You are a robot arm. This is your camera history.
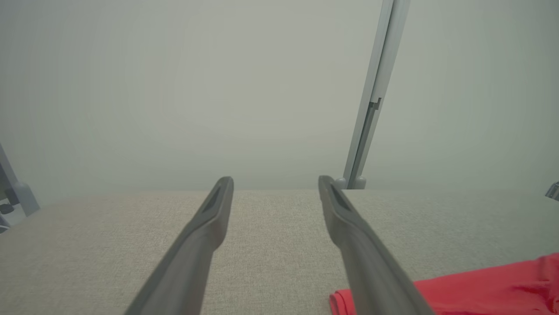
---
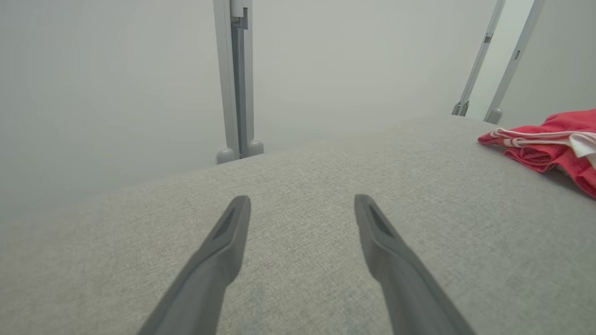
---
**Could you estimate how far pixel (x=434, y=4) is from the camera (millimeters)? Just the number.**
749

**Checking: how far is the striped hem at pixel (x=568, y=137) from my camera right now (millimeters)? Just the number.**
258

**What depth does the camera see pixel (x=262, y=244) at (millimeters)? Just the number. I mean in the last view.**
167

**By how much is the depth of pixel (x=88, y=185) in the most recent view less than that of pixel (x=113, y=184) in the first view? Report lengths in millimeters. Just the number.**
160

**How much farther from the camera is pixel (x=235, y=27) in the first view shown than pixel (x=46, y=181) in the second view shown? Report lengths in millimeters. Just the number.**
82

